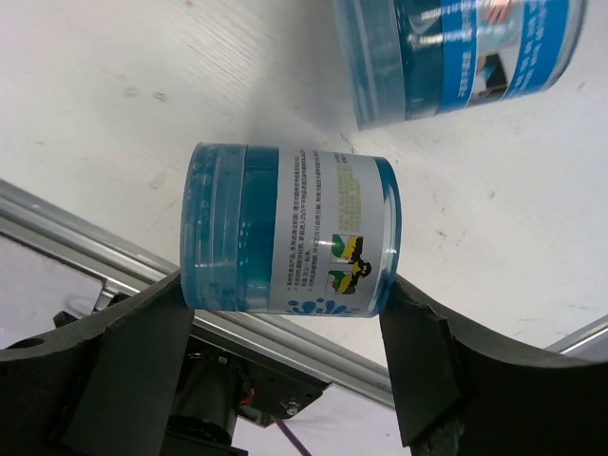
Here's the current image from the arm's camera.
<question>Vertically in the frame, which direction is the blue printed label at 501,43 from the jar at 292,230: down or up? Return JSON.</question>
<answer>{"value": "up"}</answer>
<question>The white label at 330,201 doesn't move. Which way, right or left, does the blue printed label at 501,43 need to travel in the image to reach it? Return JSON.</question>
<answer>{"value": "left"}</answer>
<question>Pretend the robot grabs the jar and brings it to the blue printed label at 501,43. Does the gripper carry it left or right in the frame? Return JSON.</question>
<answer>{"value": "right"}</answer>
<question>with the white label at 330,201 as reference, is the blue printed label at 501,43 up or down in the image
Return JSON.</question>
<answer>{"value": "up"}</answer>
